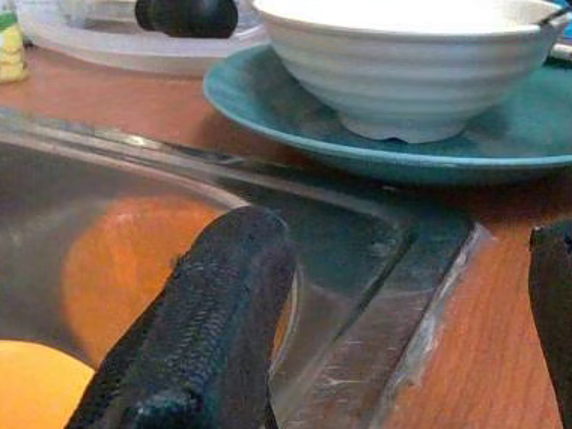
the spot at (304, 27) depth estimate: 264mm.
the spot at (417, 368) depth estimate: 176mm.
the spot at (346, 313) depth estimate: 194mm.
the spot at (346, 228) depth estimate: 244mm.
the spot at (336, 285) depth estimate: 208mm.
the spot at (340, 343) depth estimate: 180mm.
